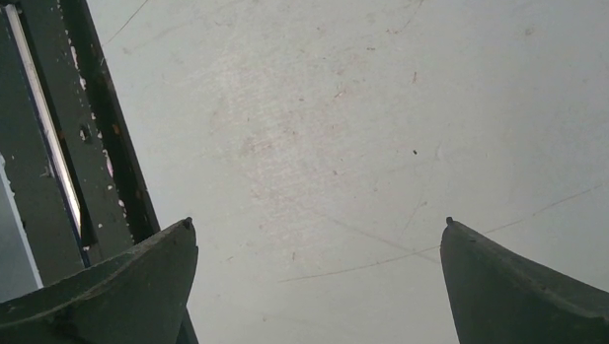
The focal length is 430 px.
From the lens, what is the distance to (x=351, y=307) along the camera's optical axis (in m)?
0.331

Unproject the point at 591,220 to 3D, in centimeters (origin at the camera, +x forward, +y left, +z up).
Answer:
(27.1, -19.0, -3.2)

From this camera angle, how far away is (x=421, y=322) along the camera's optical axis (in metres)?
0.315

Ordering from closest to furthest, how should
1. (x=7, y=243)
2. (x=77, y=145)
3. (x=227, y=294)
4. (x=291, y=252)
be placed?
1. (x=291, y=252)
2. (x=227, y=294)
3. (x=77, y=145)
4. (x=7, y=243)

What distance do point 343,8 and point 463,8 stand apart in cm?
8.2

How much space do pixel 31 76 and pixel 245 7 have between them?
22.0cm

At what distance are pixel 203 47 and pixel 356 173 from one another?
15.9cm

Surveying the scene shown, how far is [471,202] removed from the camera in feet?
0.964

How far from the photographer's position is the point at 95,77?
0.392m

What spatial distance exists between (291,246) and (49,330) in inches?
10.92

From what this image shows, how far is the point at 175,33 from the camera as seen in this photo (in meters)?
0.352

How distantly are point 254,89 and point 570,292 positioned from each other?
0.933 feet

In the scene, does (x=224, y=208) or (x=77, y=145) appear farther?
(x=77, y=145)

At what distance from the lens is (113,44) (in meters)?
0.372

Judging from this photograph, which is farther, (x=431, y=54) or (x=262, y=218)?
(x=262, y=218)

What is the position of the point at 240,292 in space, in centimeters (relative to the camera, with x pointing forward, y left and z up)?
(36.1, 5.4, -10.2)

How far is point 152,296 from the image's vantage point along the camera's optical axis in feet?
0.354

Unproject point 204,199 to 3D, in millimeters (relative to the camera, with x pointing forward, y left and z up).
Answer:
(362, 84, -23)

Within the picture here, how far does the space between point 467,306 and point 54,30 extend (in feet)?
1.354

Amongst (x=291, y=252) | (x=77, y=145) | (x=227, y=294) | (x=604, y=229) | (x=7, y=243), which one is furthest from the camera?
(x=7, y=243)

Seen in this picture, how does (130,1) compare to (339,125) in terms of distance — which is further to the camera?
(130,1)

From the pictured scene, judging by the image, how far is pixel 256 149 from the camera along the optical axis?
34.1cm

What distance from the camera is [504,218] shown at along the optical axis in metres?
0.288
